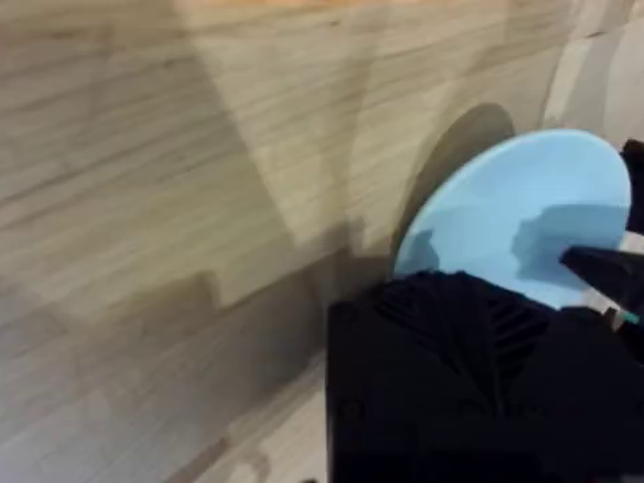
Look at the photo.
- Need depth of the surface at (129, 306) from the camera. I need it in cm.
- About 11.3 cm.
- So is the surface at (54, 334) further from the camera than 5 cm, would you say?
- Yep.
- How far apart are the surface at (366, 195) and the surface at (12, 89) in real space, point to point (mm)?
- 109 mm or so.
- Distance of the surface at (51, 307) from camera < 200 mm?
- Yep.
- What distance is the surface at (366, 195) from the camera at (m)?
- Roughly 0.166 m.
